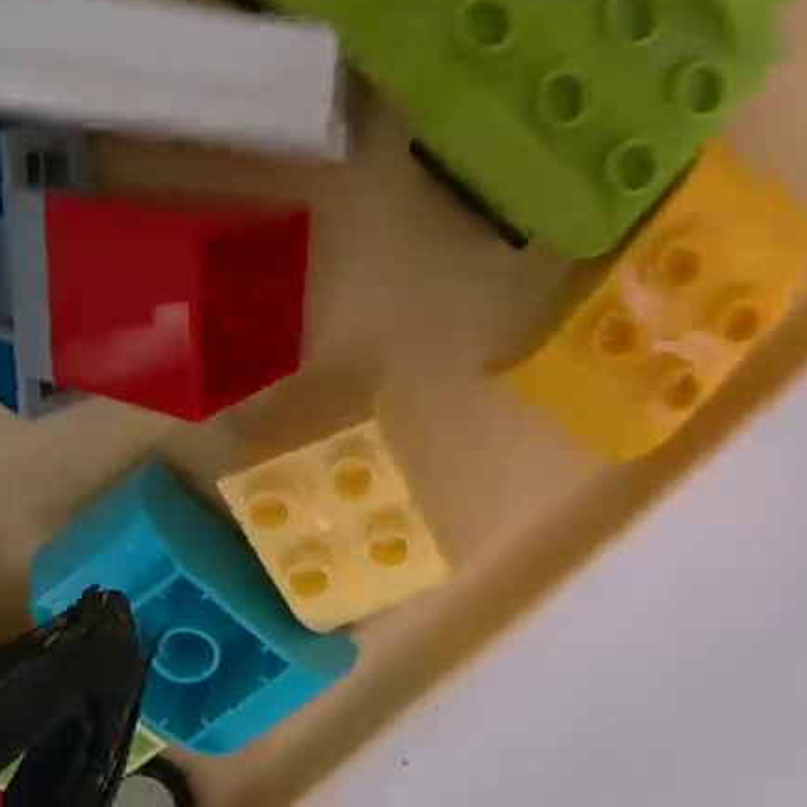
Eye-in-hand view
From end to end, how long is the yellow block @ [714, 268]? A rough figure will do. Reply in plain English. I'd say 61 millimetres.
